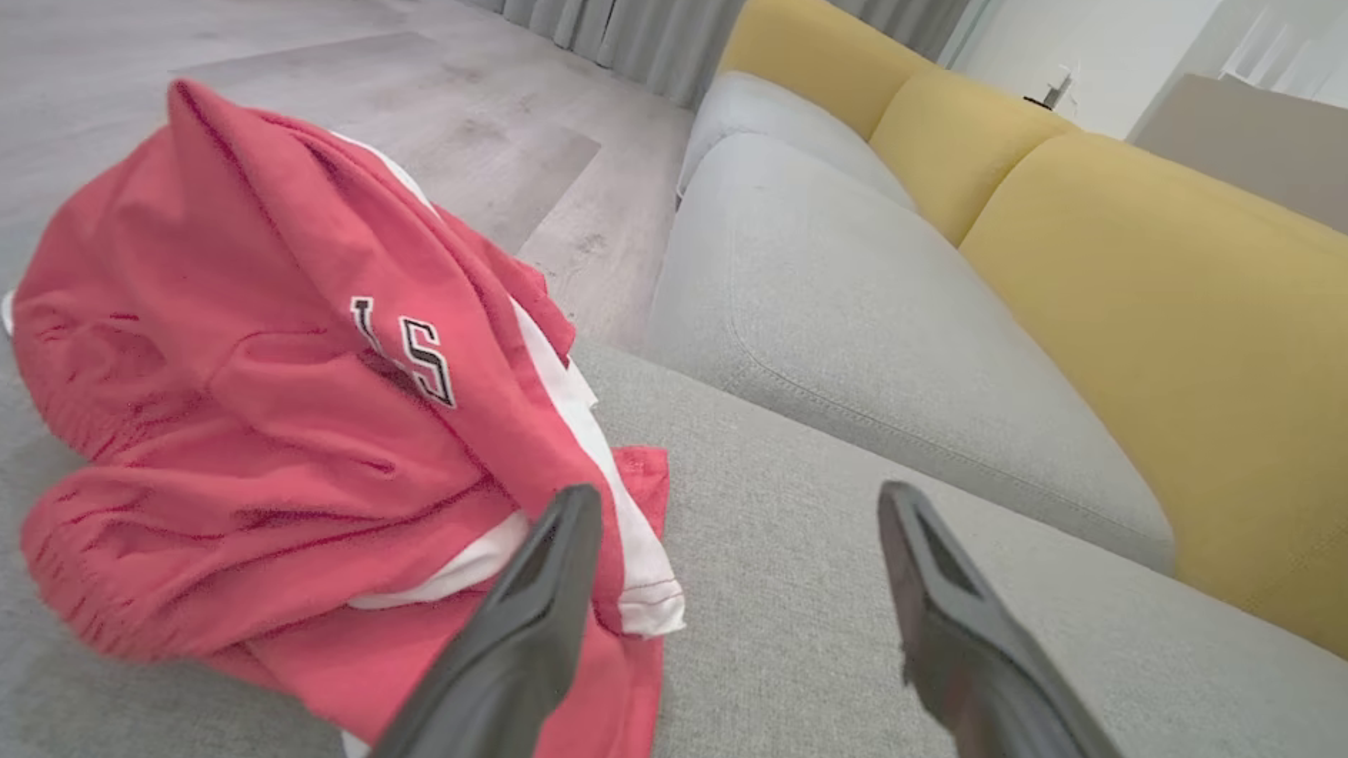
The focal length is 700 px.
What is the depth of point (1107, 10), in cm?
198.5
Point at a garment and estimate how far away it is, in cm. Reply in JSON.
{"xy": [290, 347], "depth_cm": 16.4}
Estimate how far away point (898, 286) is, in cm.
86.1
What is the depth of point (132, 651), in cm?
14.8
